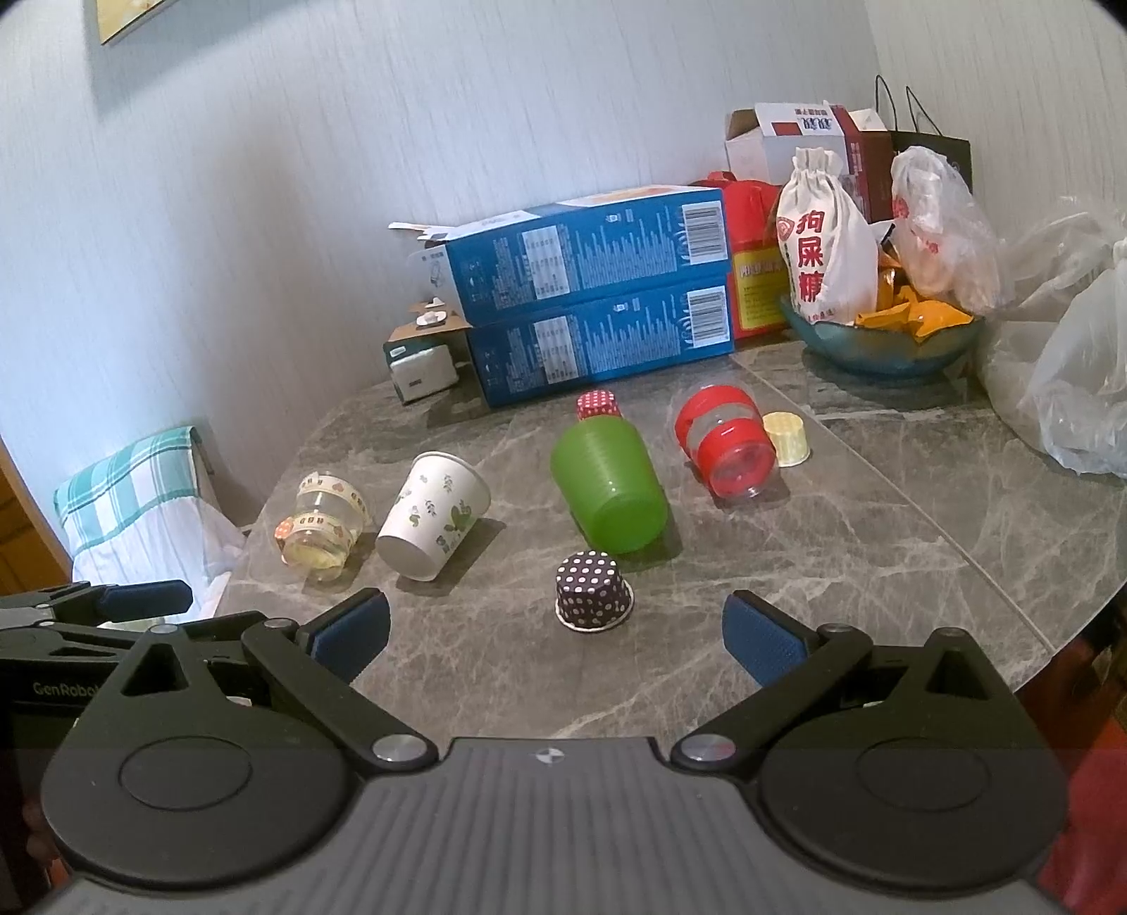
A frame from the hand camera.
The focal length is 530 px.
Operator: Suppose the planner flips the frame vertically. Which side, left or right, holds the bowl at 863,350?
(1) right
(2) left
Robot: 1
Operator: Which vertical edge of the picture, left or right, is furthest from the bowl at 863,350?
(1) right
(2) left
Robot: 2
